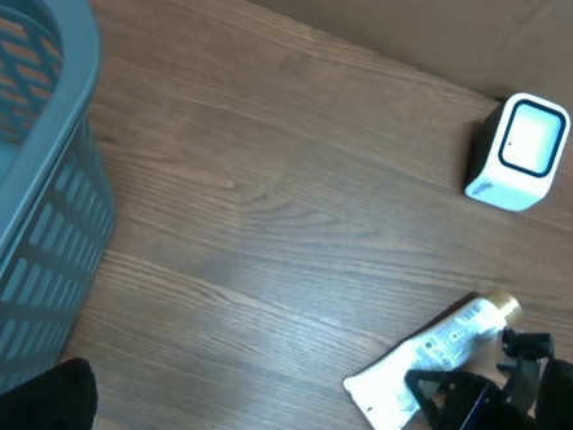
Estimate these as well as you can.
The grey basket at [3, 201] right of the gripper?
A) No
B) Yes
A) No
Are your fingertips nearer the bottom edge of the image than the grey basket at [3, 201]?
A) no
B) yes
B) yes
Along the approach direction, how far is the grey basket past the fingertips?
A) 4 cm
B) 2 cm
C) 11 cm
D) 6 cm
C) 11 cm
